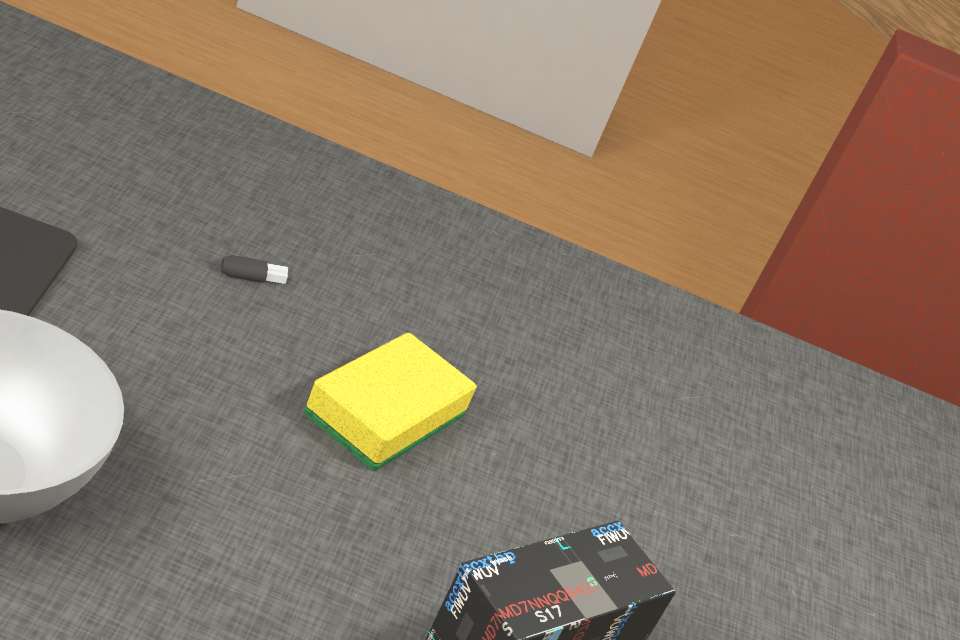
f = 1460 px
How far does the camera sit from the plug located at 253,269, in cm? Round it. Say it as you would aloud.
One hundred three centimetres.

Work out how far the sponge located at 389,400 is from the camera's viewpoint. [cm] Round it. Say it as you would aloud.
Ninety-four centimetres.

camera to the point at 588,586 distance pls
[cm] Round it. Say it as you would aloud.
Eighty-one centimetres.

Which is further into the scene, the point at 390,210 or the point at 29,496?
The point at 390,210.

